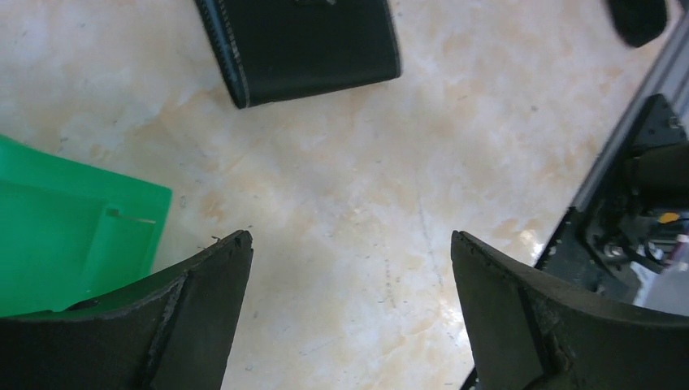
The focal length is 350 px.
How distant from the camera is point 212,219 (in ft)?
0.608

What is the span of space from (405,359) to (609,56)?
1.145ft

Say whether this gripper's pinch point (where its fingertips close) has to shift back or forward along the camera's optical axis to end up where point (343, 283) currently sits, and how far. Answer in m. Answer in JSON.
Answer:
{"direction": "forward", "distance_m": 0.065}

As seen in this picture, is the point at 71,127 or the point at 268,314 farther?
the point at 268,314

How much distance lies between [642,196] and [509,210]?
0.486ft

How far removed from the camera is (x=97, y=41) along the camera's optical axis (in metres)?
0.168

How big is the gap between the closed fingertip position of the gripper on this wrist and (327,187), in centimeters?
7.0

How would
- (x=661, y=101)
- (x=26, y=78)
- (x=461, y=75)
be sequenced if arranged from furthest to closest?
1. (x=661, y=101)
2. (x=461, y=75)
3. (x=26, y=78)

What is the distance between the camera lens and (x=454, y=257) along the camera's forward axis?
0.145m

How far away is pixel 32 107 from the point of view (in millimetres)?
156

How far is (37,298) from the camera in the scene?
15.1 cm

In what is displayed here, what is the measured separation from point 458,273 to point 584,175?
25.3 centimetres

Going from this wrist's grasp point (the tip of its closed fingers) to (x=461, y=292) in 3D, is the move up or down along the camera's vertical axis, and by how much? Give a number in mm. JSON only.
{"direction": "down", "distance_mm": 18}

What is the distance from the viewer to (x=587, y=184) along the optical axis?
317mm

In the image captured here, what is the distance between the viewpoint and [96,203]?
159 mm

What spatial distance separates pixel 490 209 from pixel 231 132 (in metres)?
0.193

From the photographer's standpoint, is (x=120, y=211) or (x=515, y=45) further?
(x=515, y=45)

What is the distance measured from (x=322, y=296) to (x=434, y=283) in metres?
0.082

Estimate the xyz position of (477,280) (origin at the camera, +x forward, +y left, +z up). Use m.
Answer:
(0.117, -0.043, -0.029)

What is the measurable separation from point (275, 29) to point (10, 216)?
14.7 centimetres

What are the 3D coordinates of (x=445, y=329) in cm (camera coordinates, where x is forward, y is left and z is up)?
(24.4, -6.7, -9.4)

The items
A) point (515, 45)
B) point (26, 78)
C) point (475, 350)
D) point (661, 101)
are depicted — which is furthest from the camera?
point (661, 101)

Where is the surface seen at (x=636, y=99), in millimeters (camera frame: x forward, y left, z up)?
(358, -296, 99)

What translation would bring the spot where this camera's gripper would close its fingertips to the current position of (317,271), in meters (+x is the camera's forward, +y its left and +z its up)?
(0.059, 0.019, -0.026)

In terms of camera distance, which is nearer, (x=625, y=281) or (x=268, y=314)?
(x=268, y=314)

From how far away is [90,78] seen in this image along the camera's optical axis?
0.545 feet

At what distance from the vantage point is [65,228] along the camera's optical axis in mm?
156
